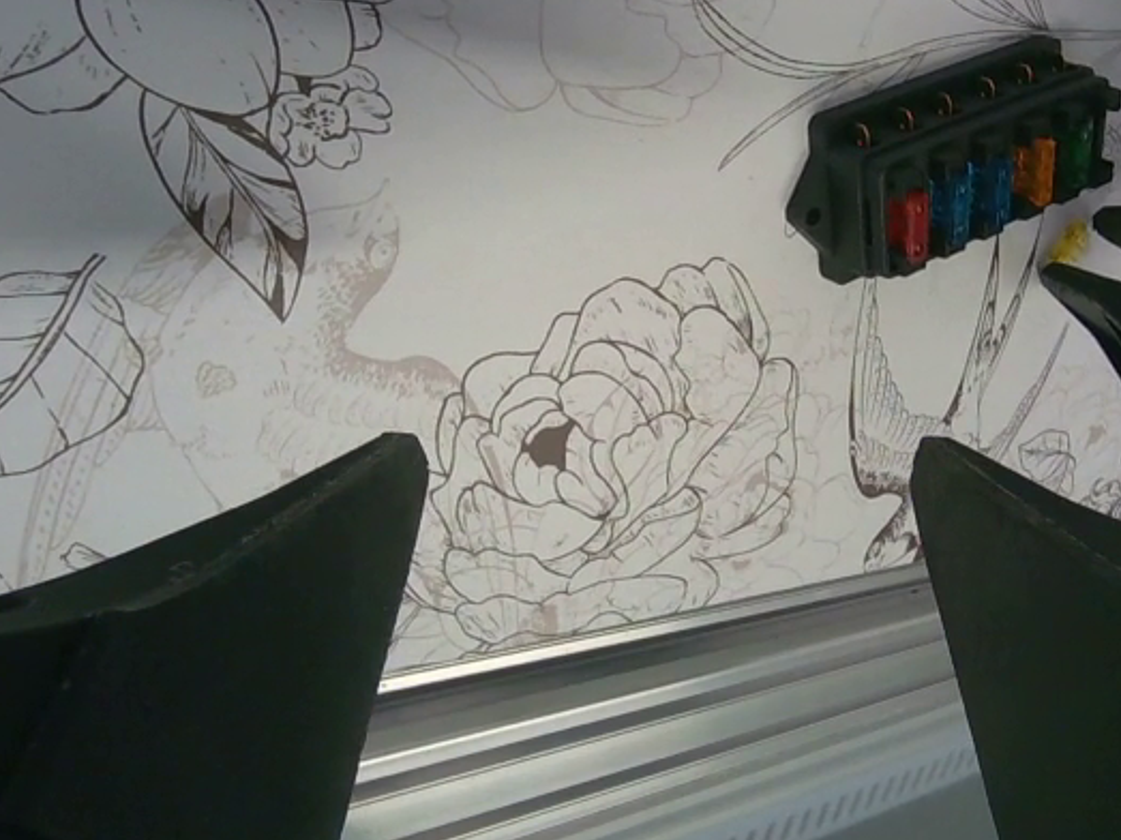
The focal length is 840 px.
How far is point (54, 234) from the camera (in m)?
0.158
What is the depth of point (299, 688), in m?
0.101
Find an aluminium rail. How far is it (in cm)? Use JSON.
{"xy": [633, 688], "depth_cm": 29.9}
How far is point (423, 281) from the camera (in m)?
0.199
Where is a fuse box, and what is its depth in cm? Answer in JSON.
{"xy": [952, 163], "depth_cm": 22.4}
